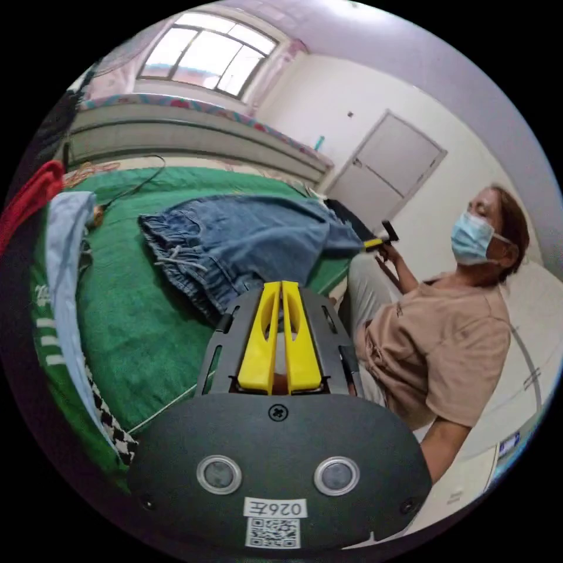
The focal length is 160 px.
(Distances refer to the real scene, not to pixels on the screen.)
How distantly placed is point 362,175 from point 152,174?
11.052ft

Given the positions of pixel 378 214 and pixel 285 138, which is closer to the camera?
pixel 285 138

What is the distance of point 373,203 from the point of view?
8.669 ft

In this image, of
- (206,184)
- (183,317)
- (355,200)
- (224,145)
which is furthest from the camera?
(355,200)

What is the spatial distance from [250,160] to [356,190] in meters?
2.124

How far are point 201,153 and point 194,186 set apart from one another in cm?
120.0

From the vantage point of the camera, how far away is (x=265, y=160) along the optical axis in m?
1.863

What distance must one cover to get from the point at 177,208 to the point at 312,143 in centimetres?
371.1

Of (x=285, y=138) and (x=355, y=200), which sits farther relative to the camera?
(x=355, y=200)

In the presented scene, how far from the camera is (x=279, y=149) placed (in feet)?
5.929

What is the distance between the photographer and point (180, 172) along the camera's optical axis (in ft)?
1.871

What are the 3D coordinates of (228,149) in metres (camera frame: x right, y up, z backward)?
(-0.600, 1.512, -1.381)

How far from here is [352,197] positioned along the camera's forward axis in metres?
2.829

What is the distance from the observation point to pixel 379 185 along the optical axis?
243.8cm

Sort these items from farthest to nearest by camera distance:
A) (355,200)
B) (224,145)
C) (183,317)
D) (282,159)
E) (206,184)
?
(355,200)
(282,159)
(224,145)
(206,184)
(183,317)

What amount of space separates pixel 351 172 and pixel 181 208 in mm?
3404

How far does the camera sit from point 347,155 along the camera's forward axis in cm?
248.1

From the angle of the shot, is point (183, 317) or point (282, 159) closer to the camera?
point (183, 317)

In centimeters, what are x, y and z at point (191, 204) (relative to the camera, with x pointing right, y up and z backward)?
(-29.8, 27.1, -44.9)

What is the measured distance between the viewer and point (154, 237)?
304 millimetres

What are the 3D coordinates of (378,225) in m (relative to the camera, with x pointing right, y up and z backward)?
(1.848, 1.202, -2.756)

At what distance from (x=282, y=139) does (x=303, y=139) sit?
1689 mm

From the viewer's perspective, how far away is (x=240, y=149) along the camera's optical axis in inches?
58.12
